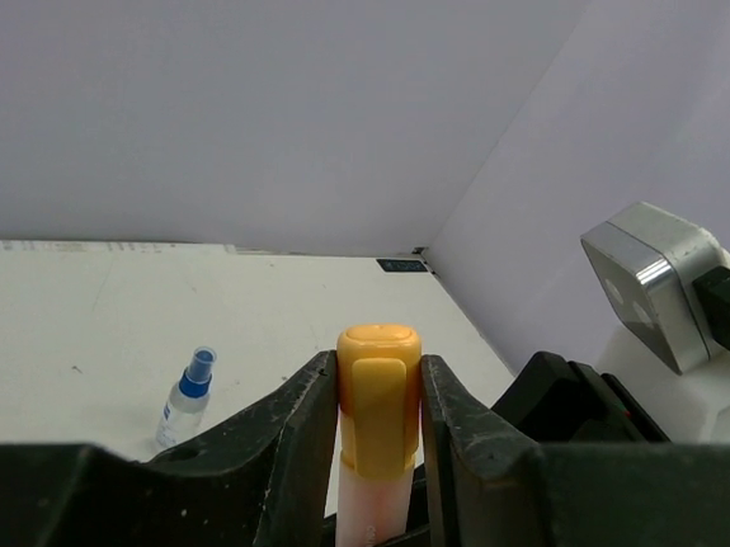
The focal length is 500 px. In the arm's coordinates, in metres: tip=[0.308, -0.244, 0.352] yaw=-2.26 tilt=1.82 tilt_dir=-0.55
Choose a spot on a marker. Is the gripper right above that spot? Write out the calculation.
Marker: at (377, 419)
Going straight down, the gripper lands at: (378, 365)
Offset right in the picture: about 0.003 m
Offset up in the picture: about -0.016 m
Picture right, in the arm's axes = (cos(yaw), sin(yaw)) = (cos(-2.26), sin(-2.26)) = (-0.636, -0.772)
Picture up, in the arm's axes = (-sin(yaw), cos(yaw)) = (0.772, -0.636)
Move = offset right * picture right + offset up * picture up = 0.003 * (-0.636, -0.772) + (-0.016) * (0.772, -0.636) = (-0.014, 0.008) m
Goal = tip + move = (0.308, -0.244) + (-0.014, 0.008) = (0.294, -0.236) m
Length of the move = sqrt((-0.014)^2 + 0.008^2) = 0.016 m
Lined up (within 0.02 m)? 0.016 < 0.02, so yes
